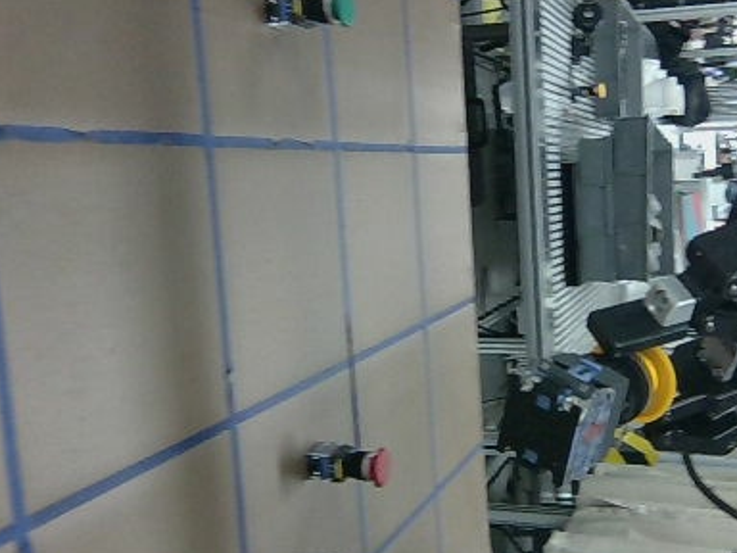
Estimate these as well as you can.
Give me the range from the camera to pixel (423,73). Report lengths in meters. 1.21 m
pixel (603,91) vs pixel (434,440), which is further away Pixel (603,91)
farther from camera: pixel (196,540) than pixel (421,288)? No
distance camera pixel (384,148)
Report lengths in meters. 1.10 m
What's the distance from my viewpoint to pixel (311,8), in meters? 0.83 m
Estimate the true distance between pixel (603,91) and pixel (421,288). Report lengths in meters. 1.40 m
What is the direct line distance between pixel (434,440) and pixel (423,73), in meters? 0.51 m
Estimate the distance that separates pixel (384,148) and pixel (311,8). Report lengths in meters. 0.29 m
